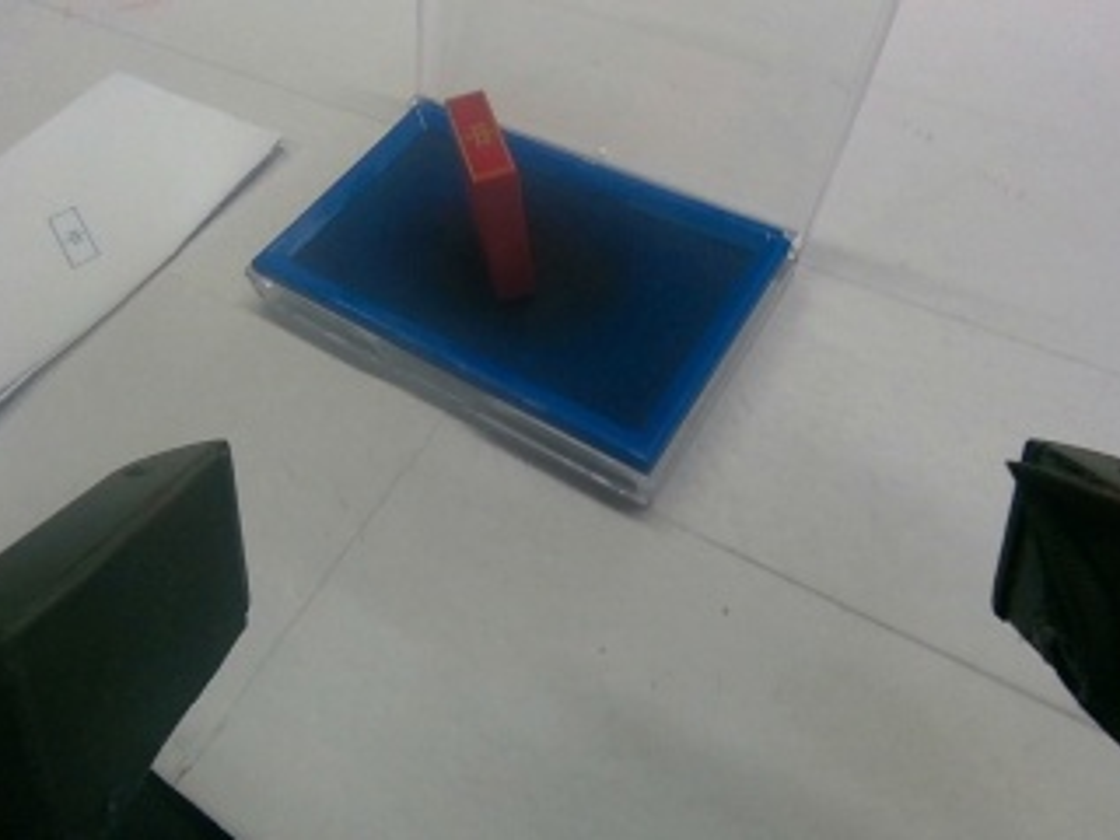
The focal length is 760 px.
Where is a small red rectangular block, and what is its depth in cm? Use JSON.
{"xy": [495, 190], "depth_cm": 17.6}
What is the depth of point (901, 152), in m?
0.245
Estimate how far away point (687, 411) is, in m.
0.186
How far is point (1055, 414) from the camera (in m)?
0.193
